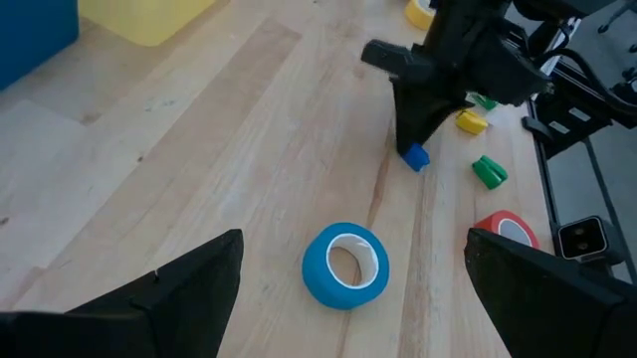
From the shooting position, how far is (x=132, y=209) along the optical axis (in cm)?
22.0

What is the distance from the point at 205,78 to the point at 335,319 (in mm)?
245

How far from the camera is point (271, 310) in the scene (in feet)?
0.716

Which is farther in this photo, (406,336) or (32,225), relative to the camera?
(406,336)

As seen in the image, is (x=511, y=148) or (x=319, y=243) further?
(x=511, y=148)

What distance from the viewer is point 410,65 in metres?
0.251

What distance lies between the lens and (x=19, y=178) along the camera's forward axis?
0.205 metres

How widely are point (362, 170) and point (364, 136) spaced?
1.83 inches

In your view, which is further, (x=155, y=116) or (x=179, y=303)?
(x=155, y=116)

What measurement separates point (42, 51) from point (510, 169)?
0.500 metres

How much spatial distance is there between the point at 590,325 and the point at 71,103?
316 mm

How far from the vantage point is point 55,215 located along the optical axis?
0.201 metres

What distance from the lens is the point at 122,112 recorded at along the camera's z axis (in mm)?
256

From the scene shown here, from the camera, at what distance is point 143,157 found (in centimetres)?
24.2

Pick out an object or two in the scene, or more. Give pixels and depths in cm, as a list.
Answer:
- blue tape (345,263): 25.8 cm

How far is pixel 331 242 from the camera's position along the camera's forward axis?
0.238 m

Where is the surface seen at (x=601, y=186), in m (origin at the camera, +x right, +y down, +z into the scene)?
(2.128, 0.028, 2.417)

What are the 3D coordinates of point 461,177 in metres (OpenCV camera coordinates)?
(0.162, -0.006, 0.372)
